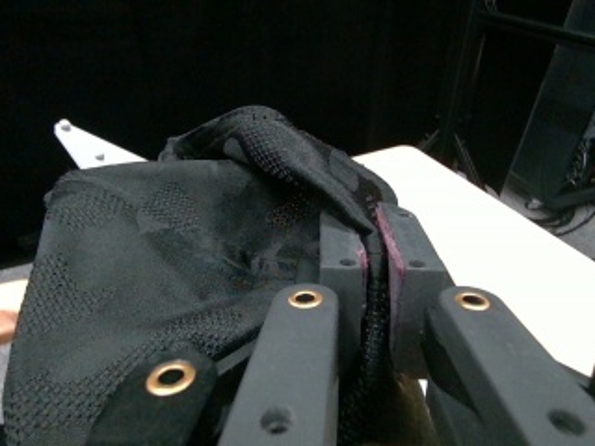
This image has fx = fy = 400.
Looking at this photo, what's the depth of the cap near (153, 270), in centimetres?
10.4 cm.
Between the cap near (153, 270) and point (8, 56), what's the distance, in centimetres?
104.5 cm.
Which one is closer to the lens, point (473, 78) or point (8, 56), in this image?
Point (8, 56).
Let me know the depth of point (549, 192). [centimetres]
161.0 cm.
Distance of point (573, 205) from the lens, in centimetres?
172.5 cm.
